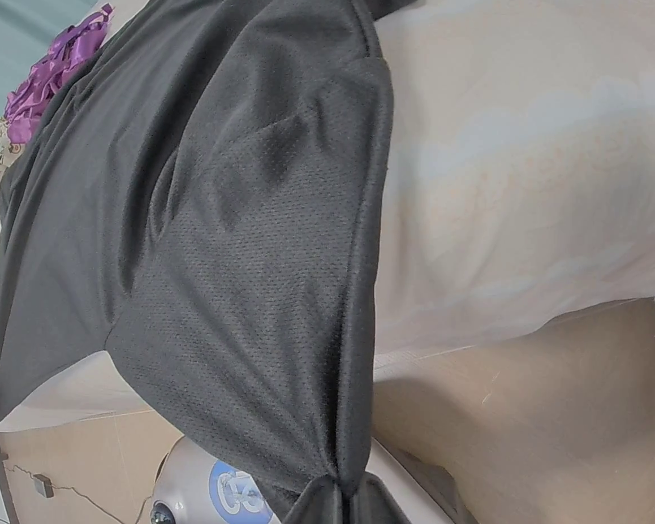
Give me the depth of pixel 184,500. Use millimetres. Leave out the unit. 276
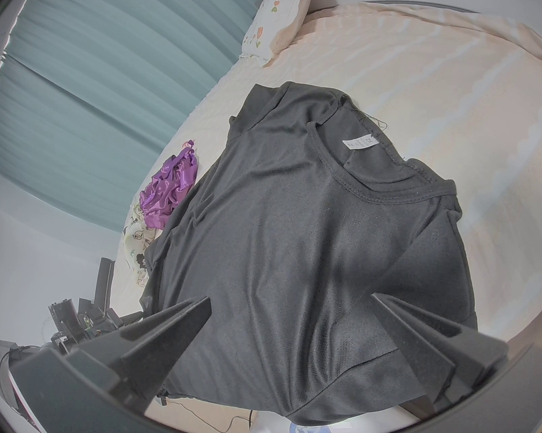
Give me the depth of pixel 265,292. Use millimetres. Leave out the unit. 175
